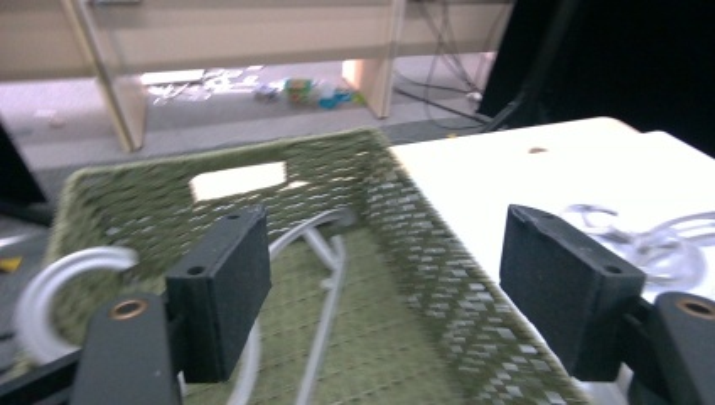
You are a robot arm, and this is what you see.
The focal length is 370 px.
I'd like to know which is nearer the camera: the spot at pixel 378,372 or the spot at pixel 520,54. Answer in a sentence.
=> Comparing how far the spot at pixel 378,372 and the spot at pixel 520,54 are from the camera, the nearer is the spot at pixel 378,372.
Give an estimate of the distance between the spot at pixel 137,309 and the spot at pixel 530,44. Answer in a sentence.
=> As the crow flies, the spot at pixel 137,309 to the spot at pixel 530,44 is 165.6 centimeters.
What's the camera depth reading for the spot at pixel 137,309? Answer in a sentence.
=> The spot at pixel 137,309 lies at roughly 6.3 centimeters from the camera.
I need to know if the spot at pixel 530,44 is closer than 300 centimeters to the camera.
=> Yep
